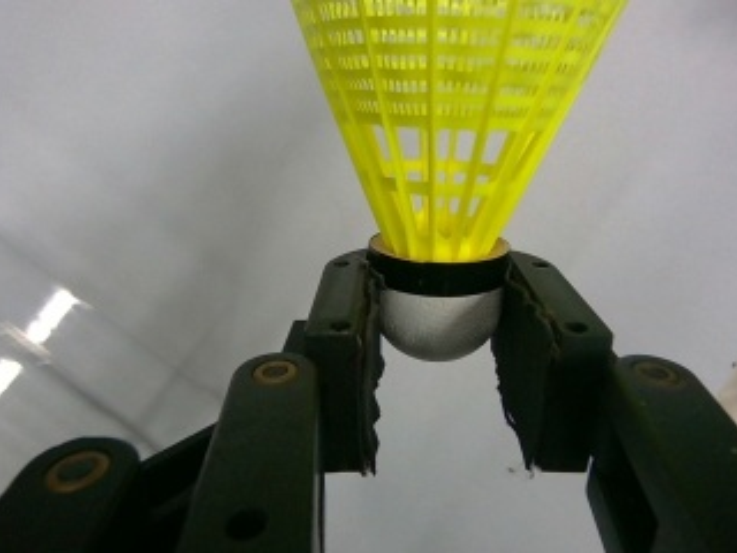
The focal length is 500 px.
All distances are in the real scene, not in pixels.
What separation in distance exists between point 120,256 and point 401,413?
143mm

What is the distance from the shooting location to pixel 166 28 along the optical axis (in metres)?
0.224

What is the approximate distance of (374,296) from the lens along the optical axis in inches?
3.59

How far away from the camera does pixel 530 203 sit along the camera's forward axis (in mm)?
236

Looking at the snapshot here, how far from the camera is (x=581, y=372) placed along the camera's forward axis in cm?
7.2

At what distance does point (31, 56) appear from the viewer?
220 mm

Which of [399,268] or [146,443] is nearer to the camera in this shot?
[399,268]

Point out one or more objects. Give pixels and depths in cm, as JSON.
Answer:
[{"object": "rounded grey cork", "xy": [438, 321], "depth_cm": 8.7}, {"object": "skirt", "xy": [454, 104], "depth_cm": 6.9}]

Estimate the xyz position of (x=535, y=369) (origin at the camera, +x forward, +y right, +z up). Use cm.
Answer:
(7.7, 2.6, -1.5)

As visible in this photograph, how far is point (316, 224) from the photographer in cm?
22.9

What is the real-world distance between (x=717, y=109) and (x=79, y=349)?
32.3cm

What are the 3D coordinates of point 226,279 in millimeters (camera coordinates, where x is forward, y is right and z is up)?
(225, -63, -2)

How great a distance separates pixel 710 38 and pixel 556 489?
0.238 m

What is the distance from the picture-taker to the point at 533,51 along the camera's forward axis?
0.066 meters

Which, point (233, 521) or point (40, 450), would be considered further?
point (40, 450)

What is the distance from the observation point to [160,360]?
8.77 inches

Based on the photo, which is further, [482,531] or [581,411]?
[482,531]

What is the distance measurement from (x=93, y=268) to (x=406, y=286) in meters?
0.183
